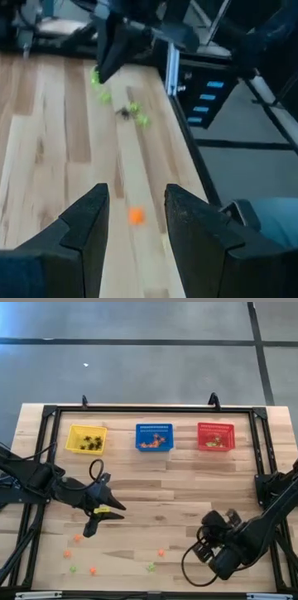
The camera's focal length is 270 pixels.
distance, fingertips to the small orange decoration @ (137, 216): 29 cm
